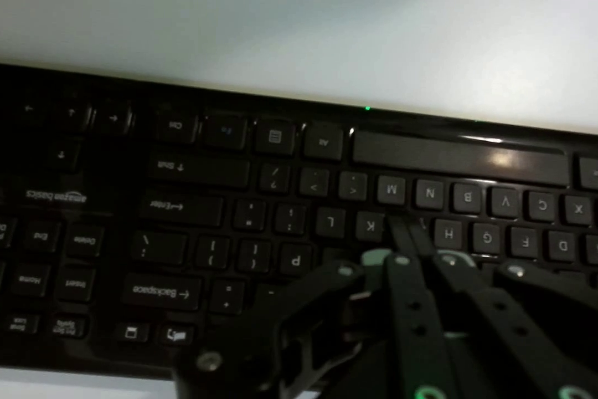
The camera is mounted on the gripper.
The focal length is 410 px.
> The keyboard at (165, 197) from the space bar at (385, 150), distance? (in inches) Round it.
4 in
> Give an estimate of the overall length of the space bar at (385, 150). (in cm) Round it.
Probably 11 cm.
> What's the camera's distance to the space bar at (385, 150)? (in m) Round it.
I'd say 0.20 m.
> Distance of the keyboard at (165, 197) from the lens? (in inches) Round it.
Its depth is about 7 in.
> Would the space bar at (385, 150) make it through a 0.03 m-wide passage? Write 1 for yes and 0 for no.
1
